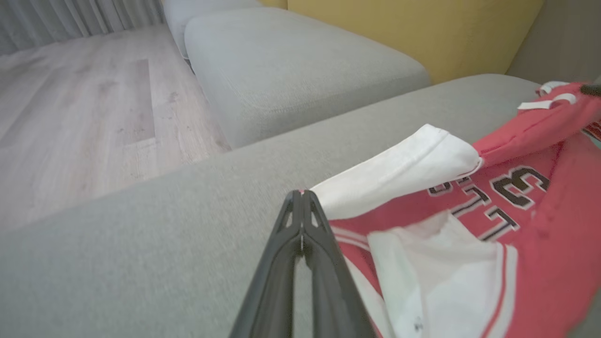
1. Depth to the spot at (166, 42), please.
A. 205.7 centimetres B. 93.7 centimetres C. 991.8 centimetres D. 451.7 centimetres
A
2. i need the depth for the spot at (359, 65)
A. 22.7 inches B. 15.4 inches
A
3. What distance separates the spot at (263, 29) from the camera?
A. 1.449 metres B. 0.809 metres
B
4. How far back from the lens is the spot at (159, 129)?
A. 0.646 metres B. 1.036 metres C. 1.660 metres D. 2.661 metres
B
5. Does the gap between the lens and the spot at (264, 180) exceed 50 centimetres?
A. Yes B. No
B
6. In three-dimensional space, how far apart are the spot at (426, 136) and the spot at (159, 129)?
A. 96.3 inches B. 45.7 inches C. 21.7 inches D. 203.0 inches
B
